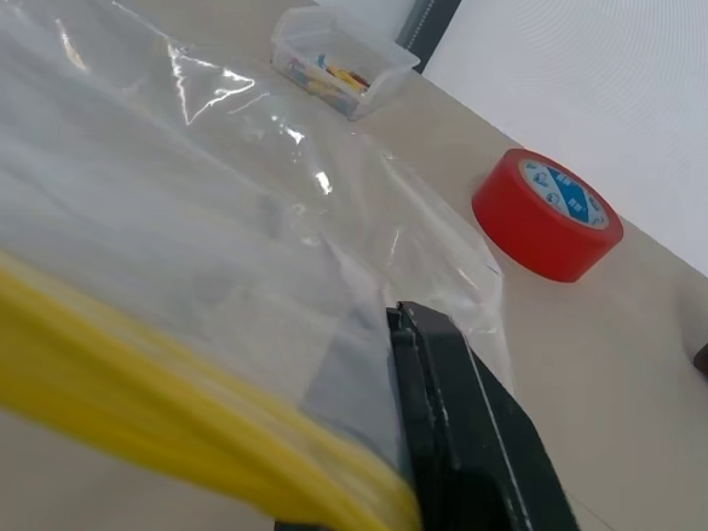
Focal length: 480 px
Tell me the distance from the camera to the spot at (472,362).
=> 7.0 centimeters.
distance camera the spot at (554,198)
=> 37.9 centimeters.
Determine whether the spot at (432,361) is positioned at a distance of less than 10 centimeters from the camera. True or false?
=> True.
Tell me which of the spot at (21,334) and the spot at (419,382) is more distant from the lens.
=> The spot at (21,334).
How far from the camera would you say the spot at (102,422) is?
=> 9.3 centimeters.
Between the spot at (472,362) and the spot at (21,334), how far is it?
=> 9.3 centimeters.
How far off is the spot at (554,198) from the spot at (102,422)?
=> 36.4 centimeters.
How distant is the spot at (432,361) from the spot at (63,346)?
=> 7.7 centimeters.
